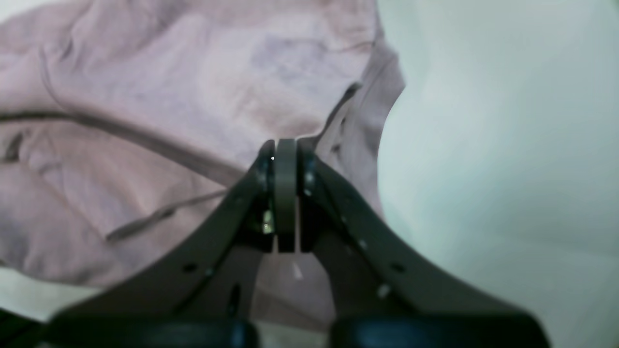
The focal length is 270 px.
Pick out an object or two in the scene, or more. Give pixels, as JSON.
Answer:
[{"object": "T-shirt", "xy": [169, 96]}]

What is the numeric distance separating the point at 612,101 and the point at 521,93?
93 millimetres

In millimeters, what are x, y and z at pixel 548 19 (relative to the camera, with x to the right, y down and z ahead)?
(206, -134, 225)

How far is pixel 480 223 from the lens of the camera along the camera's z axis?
206 mm

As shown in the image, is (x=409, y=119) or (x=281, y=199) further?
(x=409, y=119)

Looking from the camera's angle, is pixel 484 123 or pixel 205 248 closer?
pixel 205 248

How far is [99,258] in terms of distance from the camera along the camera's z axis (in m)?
0.172

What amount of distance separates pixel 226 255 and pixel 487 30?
0.872ft

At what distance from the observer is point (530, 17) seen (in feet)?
0.730

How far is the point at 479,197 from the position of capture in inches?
8.13

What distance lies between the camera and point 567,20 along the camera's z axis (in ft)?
0.745

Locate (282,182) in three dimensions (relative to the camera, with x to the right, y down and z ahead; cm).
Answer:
(-1.0, 0.3, 9.1)

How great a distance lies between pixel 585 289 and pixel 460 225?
127 millimetres

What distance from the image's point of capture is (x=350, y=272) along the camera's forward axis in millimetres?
69

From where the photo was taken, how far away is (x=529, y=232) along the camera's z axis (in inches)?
8.30

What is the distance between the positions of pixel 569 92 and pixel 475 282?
181 mm

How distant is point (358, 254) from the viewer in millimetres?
63

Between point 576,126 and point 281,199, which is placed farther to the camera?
point 576,126
